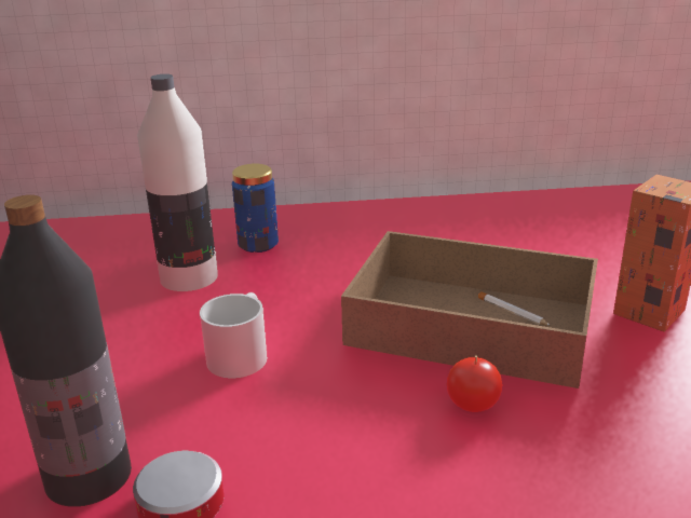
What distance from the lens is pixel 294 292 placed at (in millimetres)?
1122

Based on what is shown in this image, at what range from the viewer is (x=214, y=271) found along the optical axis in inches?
45.50

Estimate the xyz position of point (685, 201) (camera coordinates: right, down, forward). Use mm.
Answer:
(416, -71, 929)

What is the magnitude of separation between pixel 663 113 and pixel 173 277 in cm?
98.2

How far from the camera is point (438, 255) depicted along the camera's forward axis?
3.645ft

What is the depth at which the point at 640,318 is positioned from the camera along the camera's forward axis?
1022 millimetres

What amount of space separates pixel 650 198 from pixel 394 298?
1.208 ft

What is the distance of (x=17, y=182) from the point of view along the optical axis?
1.406 metres

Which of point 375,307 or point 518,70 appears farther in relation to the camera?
point 518,70

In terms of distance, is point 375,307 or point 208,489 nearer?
point 208,489

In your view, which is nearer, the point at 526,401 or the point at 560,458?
the point at 560,458

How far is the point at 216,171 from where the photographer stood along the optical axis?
1.432 m

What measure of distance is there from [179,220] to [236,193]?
0.464 ft

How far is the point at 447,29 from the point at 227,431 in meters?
0.844

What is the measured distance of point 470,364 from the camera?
85.5 cm

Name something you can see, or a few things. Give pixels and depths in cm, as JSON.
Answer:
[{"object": "box", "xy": [656, 254], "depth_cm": 97.2}, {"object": "can", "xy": [179, 487], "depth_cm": 72.7}, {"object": "jar", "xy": [255, 207], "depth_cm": 119.8}, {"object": "mug", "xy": [233, 341], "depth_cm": 91.4}]

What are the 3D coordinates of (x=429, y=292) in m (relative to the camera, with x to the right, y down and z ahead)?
(0.122, 0.050, 1.106)

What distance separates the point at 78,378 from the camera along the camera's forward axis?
69.5 centimetres
